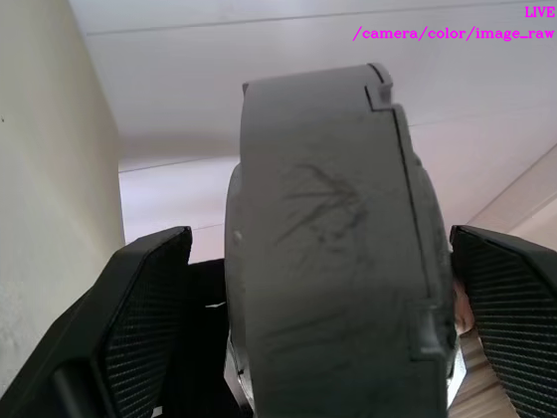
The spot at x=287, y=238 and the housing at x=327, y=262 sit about 0.9 cm from each other.
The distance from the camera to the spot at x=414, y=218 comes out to 7.7 cm.
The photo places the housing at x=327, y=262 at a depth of 7.3 cm.
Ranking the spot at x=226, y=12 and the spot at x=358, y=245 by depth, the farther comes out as the spot at x=226, y=12.
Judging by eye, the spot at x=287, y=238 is 7.5 cm from the camera.
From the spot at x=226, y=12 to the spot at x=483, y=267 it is 60.5 cm.
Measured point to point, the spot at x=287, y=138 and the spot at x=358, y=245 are 2.7 cm apart.
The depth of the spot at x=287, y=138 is 8.4 cm.
